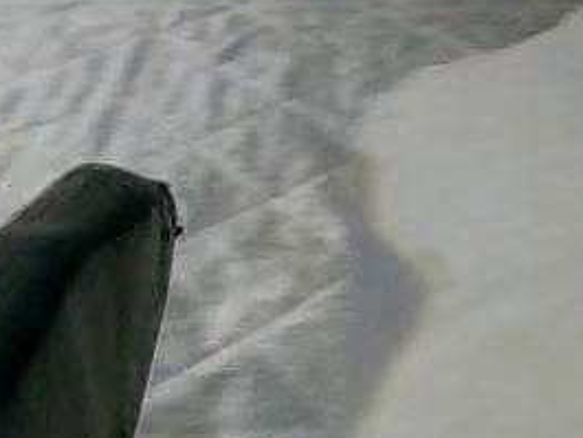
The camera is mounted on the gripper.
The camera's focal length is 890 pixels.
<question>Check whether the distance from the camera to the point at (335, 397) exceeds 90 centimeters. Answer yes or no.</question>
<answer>no</answer>
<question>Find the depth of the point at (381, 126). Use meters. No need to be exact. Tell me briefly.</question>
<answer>The z-distance from the camera to the point at (381, 126) is 0.53 meters.</answer>
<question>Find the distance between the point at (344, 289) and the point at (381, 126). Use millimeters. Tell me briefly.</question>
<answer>Going straight from the point at (344, 289) to the point at (381, 126) covers 106 millimeters.</answer>
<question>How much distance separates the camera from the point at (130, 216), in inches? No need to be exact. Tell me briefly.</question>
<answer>The camera sees the point at (130, 216) at a depth of 4 inches.</answer>
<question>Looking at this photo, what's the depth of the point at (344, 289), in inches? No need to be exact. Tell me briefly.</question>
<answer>The point at (344, 289) is at a depth of 22 inches.</answer>
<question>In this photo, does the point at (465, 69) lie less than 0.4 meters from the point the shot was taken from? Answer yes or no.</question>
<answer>no</answer>
